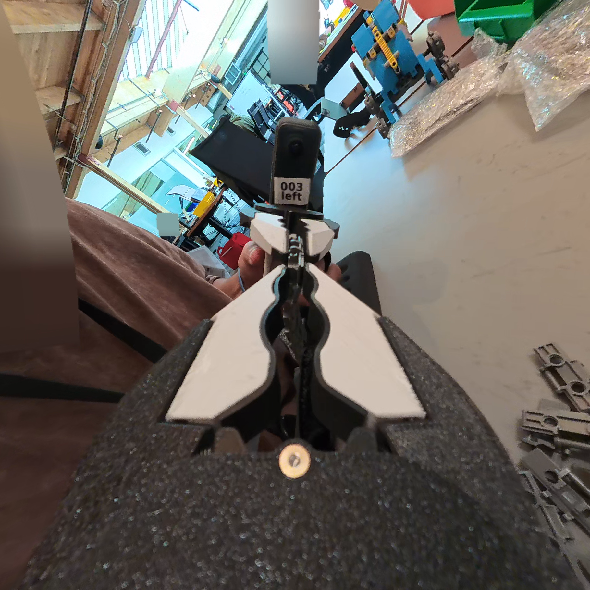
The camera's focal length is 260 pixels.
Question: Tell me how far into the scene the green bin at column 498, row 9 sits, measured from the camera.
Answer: 31.8 cm

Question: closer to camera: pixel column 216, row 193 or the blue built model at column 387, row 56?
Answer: The blue built model at column 387, row 56

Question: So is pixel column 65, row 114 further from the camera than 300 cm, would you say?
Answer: Yep

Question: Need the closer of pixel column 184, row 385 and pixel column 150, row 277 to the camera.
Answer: Pixel column 184, row 385

